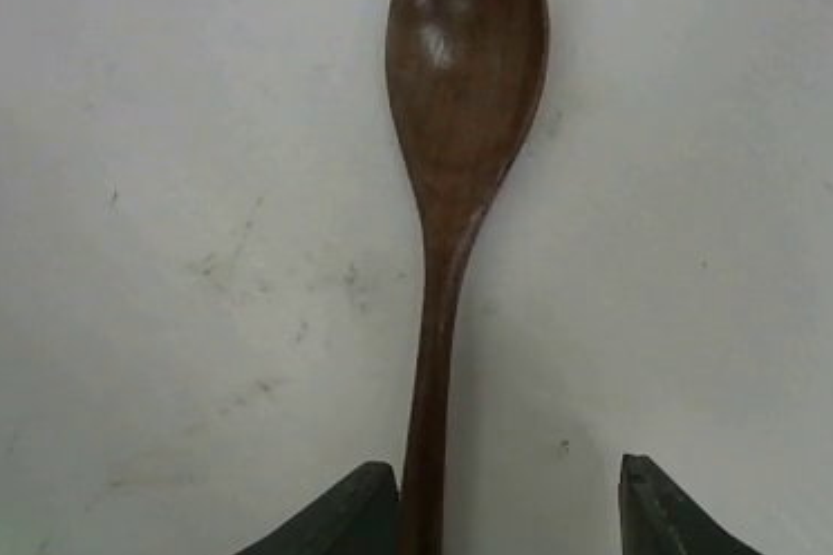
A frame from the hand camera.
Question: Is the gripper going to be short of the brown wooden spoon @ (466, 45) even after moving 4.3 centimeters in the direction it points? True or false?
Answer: True

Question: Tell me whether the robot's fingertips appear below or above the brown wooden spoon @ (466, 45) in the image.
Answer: Below

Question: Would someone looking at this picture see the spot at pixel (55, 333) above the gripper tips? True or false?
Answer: True

